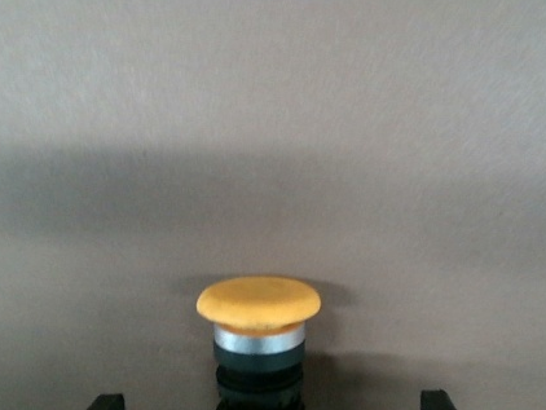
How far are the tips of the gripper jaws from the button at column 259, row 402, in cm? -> approx. 0.7 centimeters
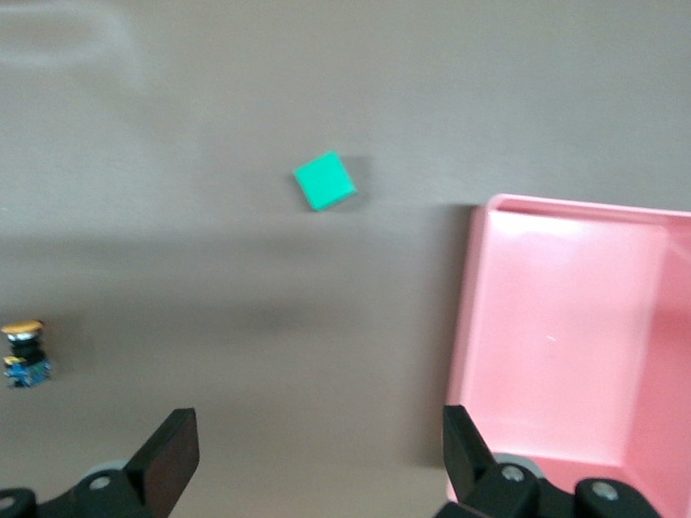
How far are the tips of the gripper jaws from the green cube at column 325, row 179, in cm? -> approx. 31.4 centimeters
